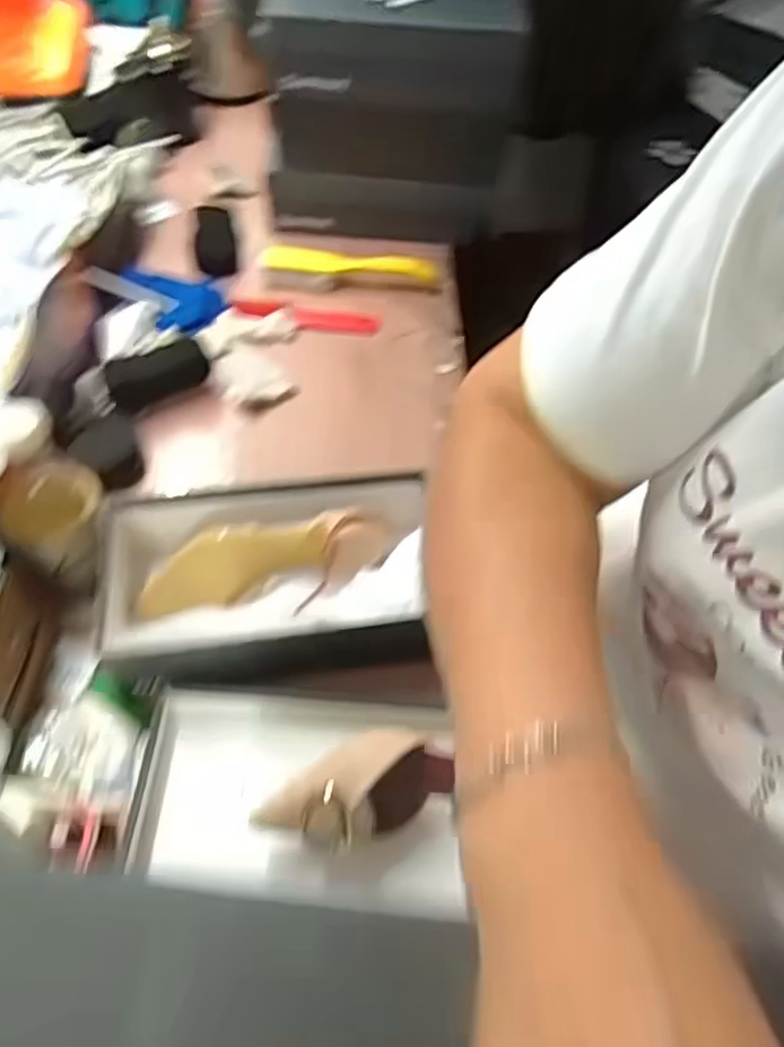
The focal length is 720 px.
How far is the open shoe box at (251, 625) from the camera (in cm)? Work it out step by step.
Opposite edges: (99, 598), (421, 570)
Physical size ~ 29.4 cm
Size in pixels = sqrt((421 - 99)**2 + (598 - 570)**2) = 323 px
Distance = focal length * physical size / size in pixels = 720 * 29.4 / 323 = 65.5 cm
